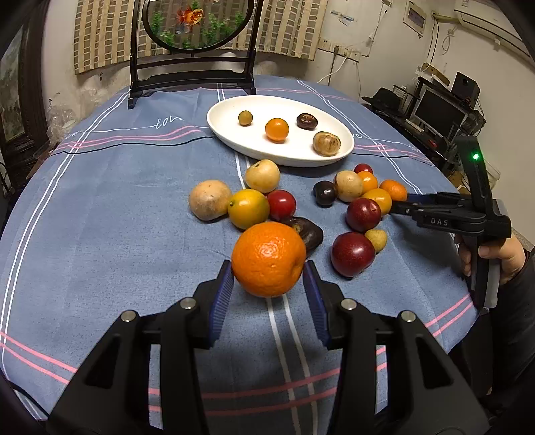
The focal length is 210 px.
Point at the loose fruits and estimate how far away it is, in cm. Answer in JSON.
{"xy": [264, 201], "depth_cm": 19.0}
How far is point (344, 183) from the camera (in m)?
0.234
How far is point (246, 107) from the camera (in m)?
0.383
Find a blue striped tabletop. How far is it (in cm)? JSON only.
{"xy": [100, 234], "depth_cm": 16.1}
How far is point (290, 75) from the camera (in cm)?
108.2
